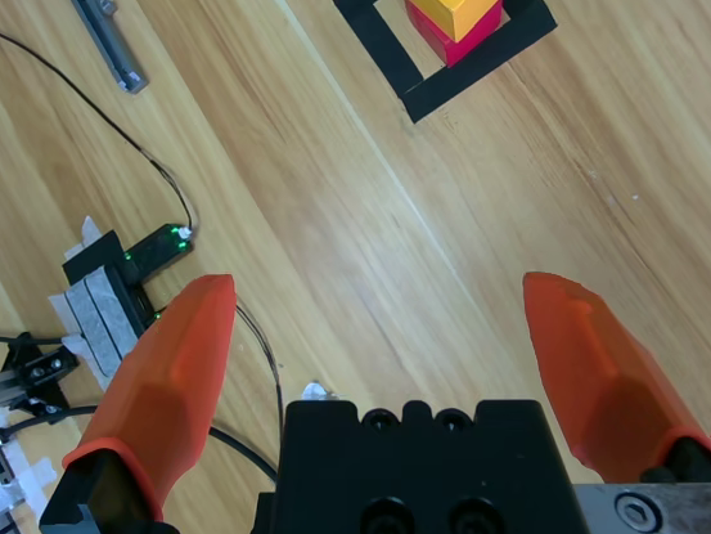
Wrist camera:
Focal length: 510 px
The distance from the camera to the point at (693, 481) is 8.4 centimetres.
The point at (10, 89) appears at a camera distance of 39.8 centimetres.
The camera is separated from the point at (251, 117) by 35.0 centimetres.
